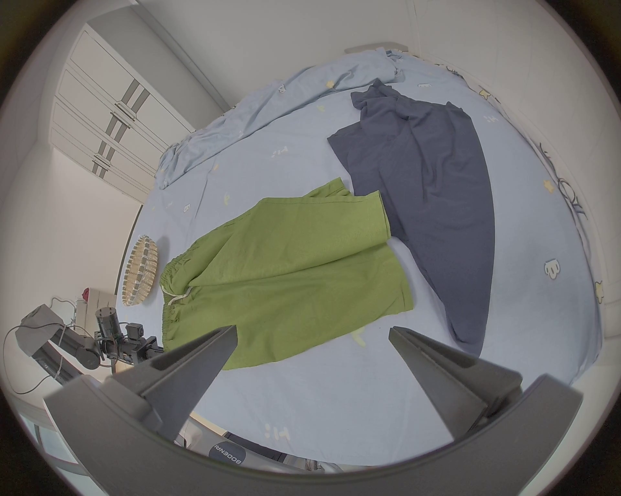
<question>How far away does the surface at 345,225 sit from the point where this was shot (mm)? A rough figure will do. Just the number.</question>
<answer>243</answer>
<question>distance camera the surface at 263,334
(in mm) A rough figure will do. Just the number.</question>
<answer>248</answer>
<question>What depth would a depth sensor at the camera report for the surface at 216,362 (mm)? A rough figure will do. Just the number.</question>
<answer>65</answer>
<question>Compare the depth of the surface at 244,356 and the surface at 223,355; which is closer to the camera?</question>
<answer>surface at 223,355</answer>
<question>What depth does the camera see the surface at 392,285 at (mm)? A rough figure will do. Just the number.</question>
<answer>202</answer>
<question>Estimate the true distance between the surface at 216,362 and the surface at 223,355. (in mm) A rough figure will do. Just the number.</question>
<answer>7</answer>
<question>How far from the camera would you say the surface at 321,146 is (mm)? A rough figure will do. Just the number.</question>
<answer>372</answer>
